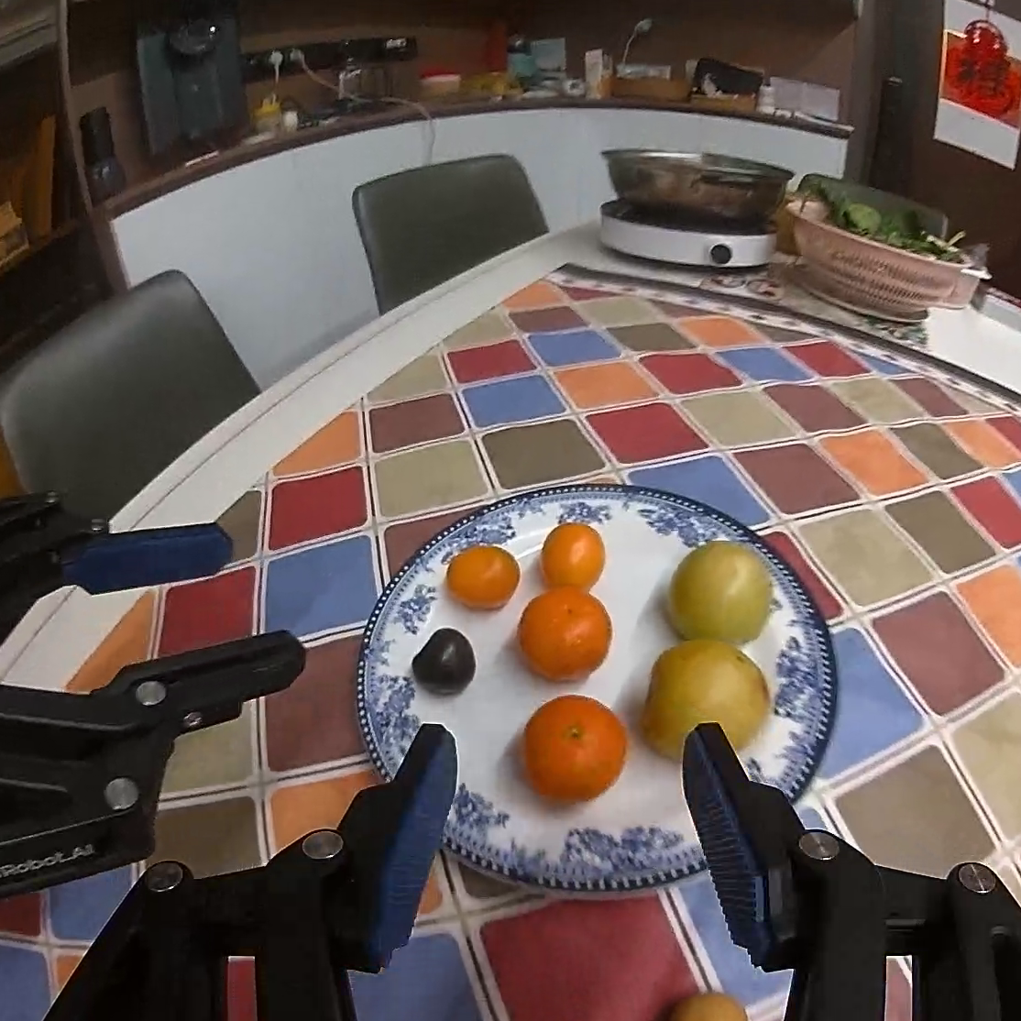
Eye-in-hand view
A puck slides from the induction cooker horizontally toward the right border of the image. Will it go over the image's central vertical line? no
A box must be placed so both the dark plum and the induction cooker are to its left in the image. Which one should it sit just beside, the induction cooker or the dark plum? the induction cooker
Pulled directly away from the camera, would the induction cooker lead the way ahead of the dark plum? yes
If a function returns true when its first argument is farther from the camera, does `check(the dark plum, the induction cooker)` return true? no
